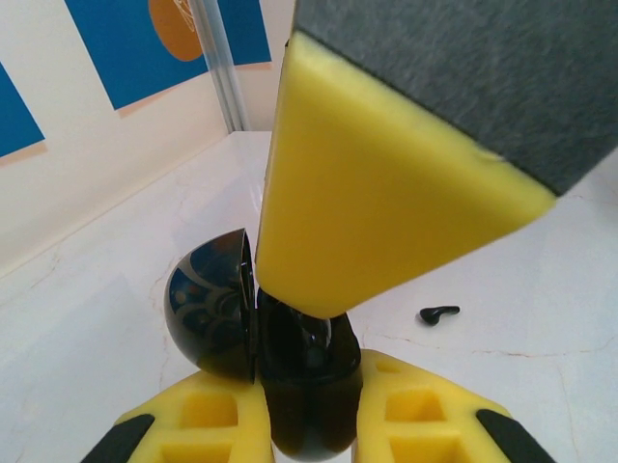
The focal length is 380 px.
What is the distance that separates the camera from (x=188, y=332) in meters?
0.07

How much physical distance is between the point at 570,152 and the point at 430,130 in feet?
0.06

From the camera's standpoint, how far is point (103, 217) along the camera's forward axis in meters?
0.58

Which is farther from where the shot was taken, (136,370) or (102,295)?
(102,295)

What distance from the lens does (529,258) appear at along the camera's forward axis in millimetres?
348

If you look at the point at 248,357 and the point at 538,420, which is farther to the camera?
the point at 538,420

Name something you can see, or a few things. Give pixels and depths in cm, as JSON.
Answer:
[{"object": "lid", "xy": [208, 309], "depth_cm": 6.7}, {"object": "charging case", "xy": [309, 400], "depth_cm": 6.8}]

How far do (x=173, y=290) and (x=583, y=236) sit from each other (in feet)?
1.33

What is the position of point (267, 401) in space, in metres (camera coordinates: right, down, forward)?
(-0.008, 0.032, 0.071)

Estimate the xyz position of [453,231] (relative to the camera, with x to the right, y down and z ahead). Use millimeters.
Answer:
(17, 0, 46)

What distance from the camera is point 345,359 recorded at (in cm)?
7.2

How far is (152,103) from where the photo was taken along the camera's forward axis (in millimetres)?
692

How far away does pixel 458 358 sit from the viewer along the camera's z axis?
0.28m

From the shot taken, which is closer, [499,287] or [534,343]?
[534,343]

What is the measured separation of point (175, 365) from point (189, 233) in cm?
21.4

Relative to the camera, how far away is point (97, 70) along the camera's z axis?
1.960 feet

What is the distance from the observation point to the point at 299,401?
0.224 feet

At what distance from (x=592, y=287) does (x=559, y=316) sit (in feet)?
0.15
